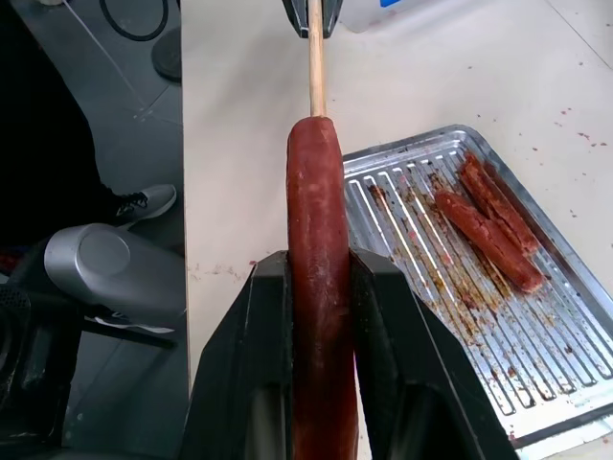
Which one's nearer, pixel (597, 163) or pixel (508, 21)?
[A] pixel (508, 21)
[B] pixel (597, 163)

B

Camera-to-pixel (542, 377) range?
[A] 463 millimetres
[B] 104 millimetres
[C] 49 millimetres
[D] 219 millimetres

D

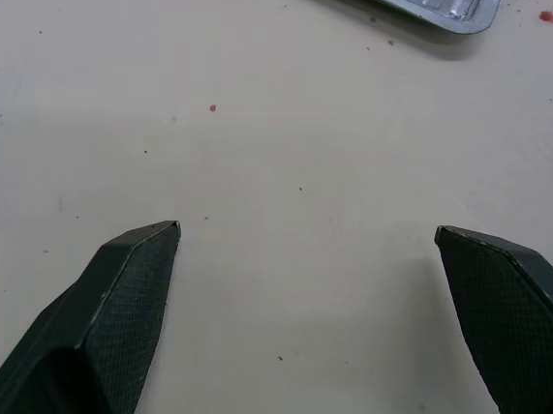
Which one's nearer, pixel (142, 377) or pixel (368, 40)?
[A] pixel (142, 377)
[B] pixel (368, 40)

A

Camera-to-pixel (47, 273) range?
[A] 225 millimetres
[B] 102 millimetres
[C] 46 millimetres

B

